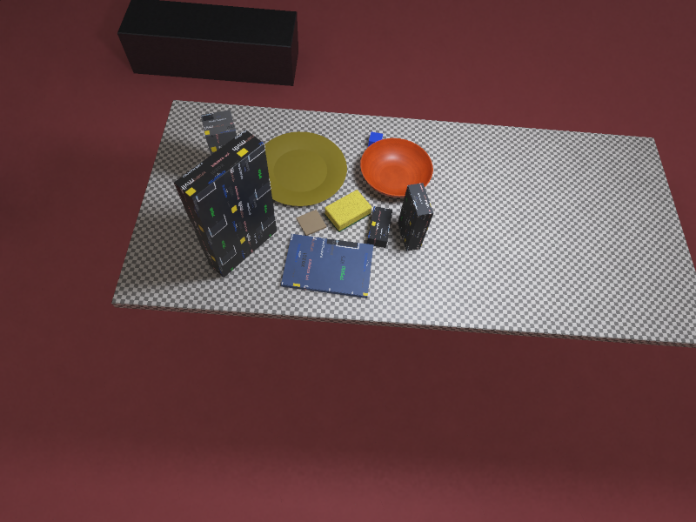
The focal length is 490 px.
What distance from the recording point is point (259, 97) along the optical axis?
8.556 ft

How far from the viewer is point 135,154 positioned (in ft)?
7.831

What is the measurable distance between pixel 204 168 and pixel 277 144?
0.476m

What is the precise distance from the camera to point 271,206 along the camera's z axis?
3.753 ft

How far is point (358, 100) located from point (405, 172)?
4.677ft

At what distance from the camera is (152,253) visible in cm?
120.1

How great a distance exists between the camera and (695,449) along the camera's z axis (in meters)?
1.872

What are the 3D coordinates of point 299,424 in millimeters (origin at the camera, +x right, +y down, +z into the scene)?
(-182, 614, 1839)

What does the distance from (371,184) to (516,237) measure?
402 millimetres

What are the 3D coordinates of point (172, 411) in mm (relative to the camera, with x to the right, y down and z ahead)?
(-659, 567, 1836)

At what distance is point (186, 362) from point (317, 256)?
999 millimetres

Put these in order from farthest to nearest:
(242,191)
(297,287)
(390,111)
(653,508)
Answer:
(390,111) → (653,508) → (297,287) → (242,191)

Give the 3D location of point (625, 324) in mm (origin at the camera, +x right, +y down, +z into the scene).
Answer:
(671, 154, 1179)

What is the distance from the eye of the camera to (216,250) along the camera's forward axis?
3.508 ft

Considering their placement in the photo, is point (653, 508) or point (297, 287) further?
point (653, 508)

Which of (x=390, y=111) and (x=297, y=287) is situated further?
(x=390, y=111)

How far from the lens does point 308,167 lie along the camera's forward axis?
1345 millimetres

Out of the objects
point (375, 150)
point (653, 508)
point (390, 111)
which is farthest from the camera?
point (390, 111)

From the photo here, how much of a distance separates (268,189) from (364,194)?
0.325 m

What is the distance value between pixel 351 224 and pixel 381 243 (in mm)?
99

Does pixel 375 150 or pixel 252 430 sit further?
pixel 252 430

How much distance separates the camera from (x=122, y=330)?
197.3 cm

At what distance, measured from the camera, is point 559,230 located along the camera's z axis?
1.296 m
